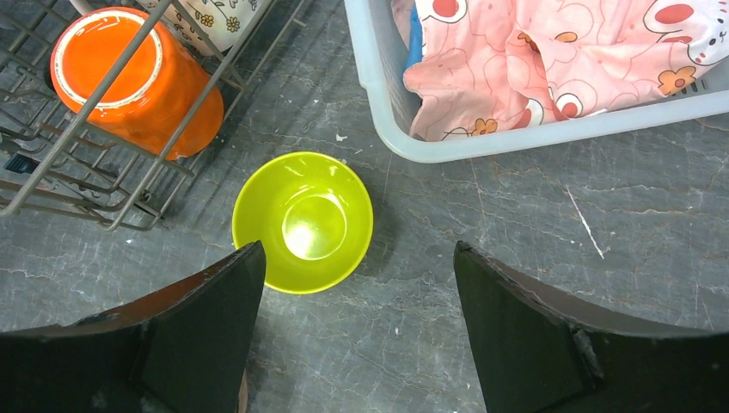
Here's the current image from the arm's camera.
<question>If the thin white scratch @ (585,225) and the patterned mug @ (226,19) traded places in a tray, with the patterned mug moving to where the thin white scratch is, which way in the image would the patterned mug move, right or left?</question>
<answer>Right</answer>
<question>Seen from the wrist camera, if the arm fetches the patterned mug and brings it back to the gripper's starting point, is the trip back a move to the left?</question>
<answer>No</answer>
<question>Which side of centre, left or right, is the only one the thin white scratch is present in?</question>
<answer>Right</answer>
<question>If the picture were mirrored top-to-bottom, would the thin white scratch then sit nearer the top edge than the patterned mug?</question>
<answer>Yes</answer>
